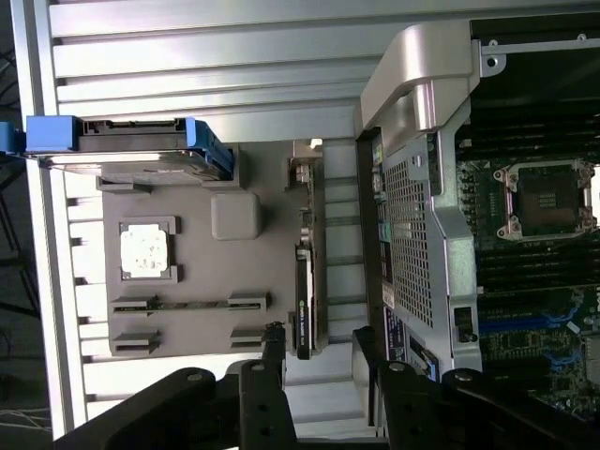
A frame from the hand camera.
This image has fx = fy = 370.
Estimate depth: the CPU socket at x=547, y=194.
0.353 m

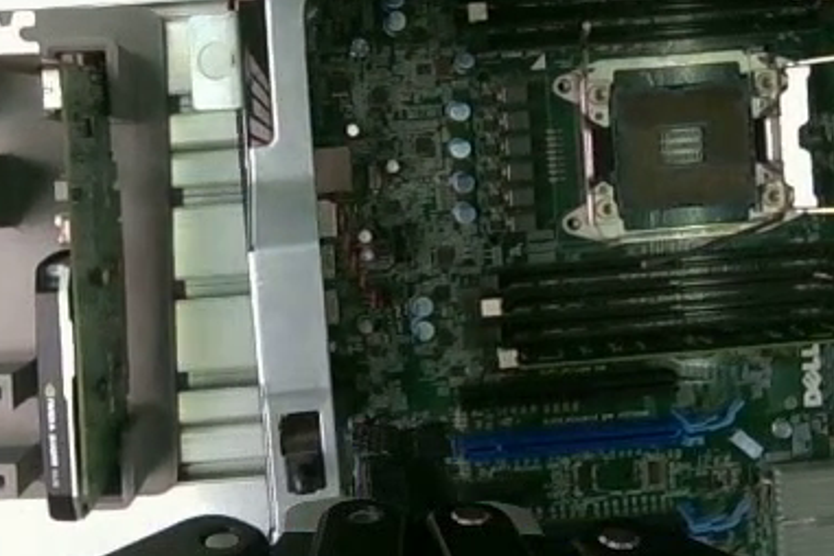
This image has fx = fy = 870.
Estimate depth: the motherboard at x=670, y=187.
0.353 m

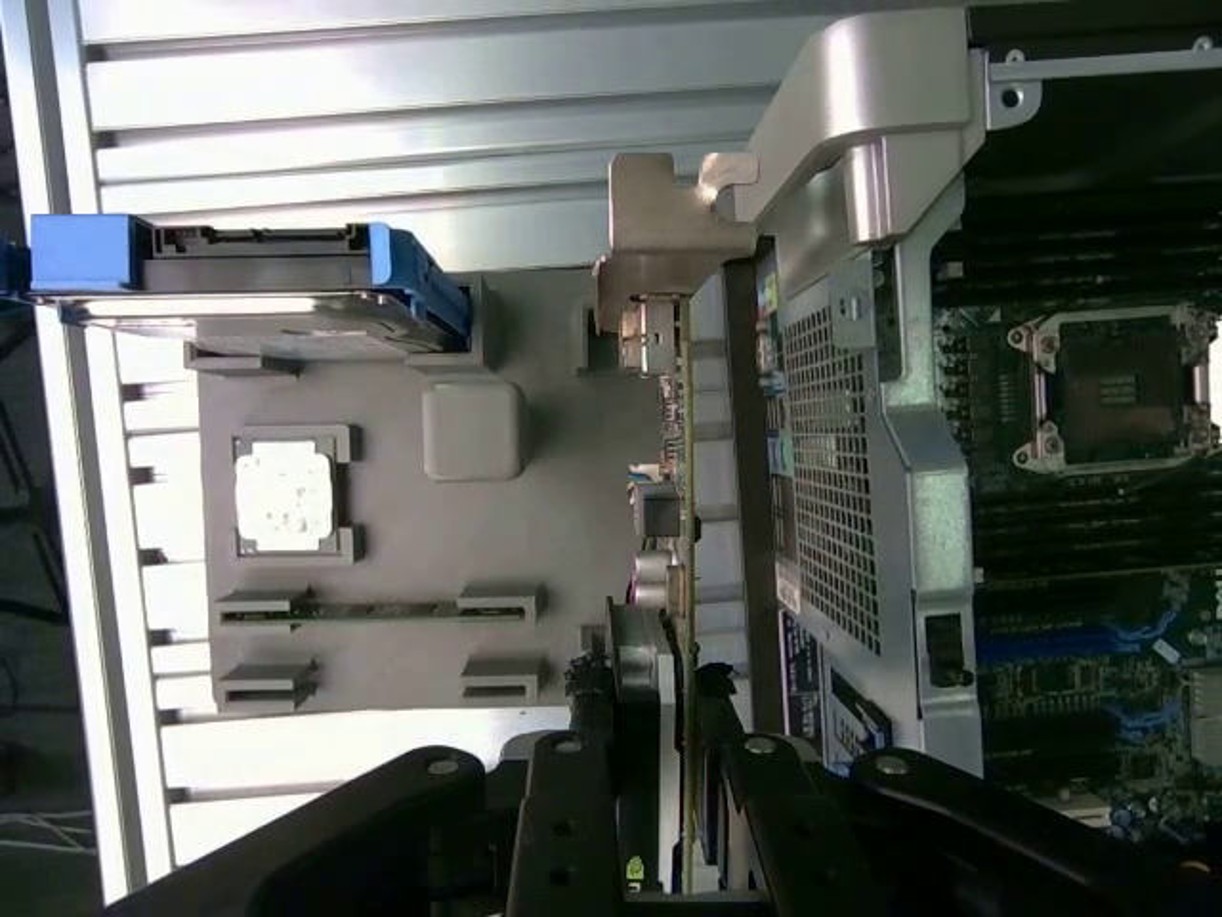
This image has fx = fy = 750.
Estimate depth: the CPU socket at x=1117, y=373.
0.347 m

